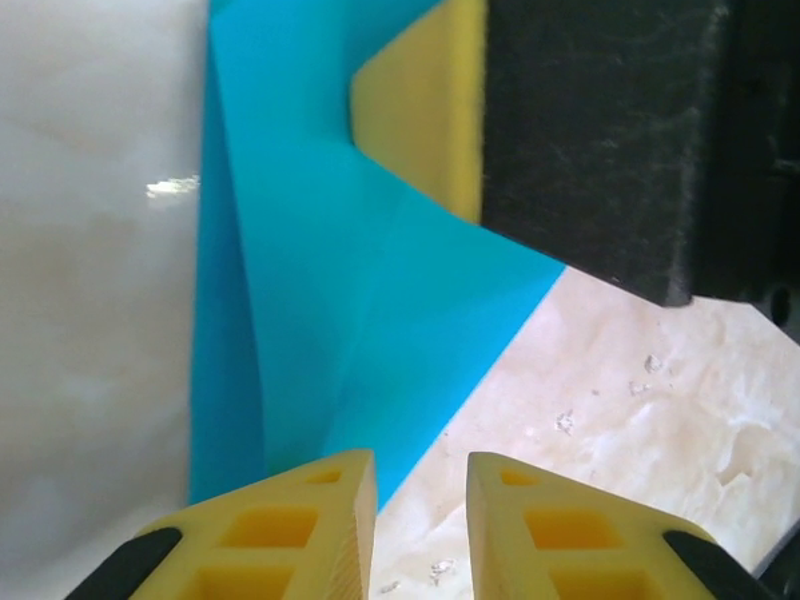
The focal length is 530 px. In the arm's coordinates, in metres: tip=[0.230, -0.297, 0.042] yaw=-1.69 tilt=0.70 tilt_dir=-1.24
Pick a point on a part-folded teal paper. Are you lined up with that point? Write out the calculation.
Part-folded teal paper: at (357, 309)
Where the gripper would land if it went straight down: (343, 420)
Error right in the image ≈ 0.004 m
Error up in the image ≈ 0.025 m
Image right, in the arm's axes = (cos(yaw), sin(yaw)) = (cos(-1.69), sin(-1.69)) = (-0.119, -0.993)
Image up, in the arm's axes = (-sin(yaw), cos(yaw)) = (0.993, -0.119)
Move = error right · image right + error up · image up = 0.004 · (-0.119, -0.993) + 0.025 · (0.993, -0.119) = (0.024, -0.007) m
Target = tip + move = (0.230, -0.297) + (0.024, -0.007) = (0.254, -0.304) m
Distance to move = √(0.024² + (-0.007)²) = 0.025 m
Lined up (within 0.02 m)? 0.025 ≥ 0.02, so no
